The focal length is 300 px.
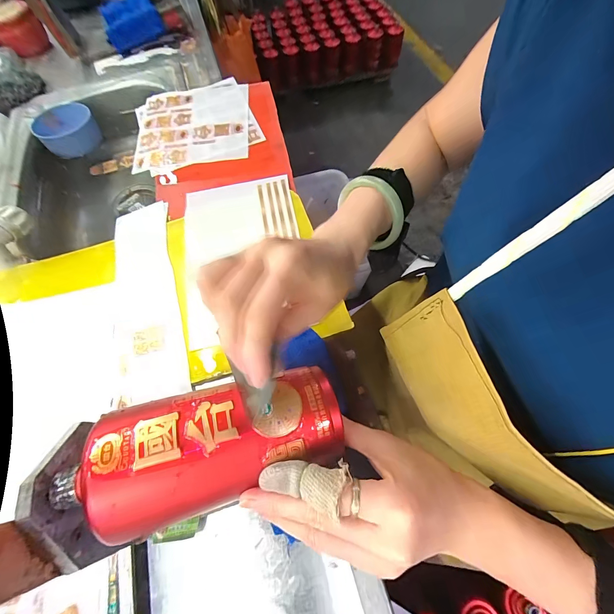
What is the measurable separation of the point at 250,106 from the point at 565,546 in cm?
70.0

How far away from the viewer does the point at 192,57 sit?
648mm

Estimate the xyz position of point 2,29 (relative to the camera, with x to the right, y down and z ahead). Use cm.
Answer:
(-66.4, -60.4, 64.6)

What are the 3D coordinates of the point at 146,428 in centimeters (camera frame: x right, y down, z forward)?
(-10.4, 7.9, 19.3)

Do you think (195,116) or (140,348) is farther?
(195,116)

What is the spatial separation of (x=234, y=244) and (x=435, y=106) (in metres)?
0.34

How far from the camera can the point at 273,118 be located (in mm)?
524

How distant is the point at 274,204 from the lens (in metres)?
0.46

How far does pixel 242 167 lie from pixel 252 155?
0.03 meters

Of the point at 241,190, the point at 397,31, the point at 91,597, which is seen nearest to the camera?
the point at 91,597

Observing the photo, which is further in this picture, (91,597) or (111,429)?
(91,597)

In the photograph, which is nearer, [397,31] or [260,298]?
[260,298]

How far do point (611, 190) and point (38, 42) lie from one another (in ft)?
3.57

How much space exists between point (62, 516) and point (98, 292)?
0.28 metres

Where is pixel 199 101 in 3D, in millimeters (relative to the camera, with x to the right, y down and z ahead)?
(-201, -386, 557)

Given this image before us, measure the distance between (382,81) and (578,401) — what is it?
229.1cm

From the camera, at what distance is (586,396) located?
0.16 metres

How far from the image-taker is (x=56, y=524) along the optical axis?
0.641 ft

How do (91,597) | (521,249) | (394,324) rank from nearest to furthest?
(521,249) → (394,324) → (91,597)

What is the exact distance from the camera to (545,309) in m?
0.17

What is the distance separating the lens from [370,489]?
0.18 m

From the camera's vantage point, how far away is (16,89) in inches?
23.04

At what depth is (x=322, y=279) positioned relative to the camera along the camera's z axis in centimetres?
20.5
